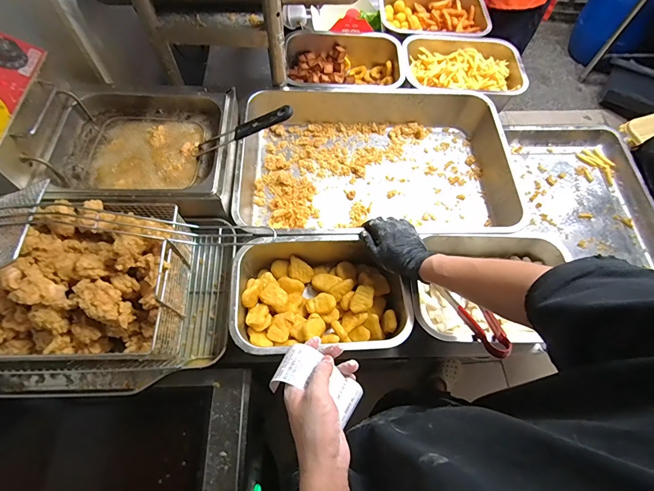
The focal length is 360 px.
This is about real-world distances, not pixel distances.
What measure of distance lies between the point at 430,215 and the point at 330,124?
348 millimetres

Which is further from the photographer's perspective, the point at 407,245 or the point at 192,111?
the point at 192,111

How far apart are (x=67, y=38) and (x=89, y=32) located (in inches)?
2.62

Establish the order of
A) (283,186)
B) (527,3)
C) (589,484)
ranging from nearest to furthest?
(589,484), (283,186), (527,3)

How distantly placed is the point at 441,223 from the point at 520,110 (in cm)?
178.5

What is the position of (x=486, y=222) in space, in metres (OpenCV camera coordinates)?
(0.365, -0.053, 0.813)

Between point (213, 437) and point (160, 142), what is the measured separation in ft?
1.84

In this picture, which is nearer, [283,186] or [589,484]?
[589,484]

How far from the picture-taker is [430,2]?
1110 millimetres

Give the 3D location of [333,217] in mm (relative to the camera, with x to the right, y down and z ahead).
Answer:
(15, -62, 807)

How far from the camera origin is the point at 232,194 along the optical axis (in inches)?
27.67

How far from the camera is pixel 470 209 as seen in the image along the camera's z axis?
2.734 feet

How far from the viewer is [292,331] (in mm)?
651

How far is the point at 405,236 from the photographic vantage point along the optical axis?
630 millimetres

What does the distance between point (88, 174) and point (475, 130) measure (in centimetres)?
87.8

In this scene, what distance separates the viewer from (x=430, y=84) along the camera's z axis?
94.0 centimetres

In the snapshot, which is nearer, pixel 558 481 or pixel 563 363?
pixel 558 481

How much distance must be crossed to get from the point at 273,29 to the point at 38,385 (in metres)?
0.79

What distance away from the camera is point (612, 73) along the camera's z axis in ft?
7.03

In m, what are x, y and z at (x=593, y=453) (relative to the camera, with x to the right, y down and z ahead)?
(0.165, 0.129, 0.221)

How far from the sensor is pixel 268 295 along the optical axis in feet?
2.15

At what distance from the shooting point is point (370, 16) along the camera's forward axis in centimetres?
100.6

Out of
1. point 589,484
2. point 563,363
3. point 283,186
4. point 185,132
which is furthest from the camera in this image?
point 283,186
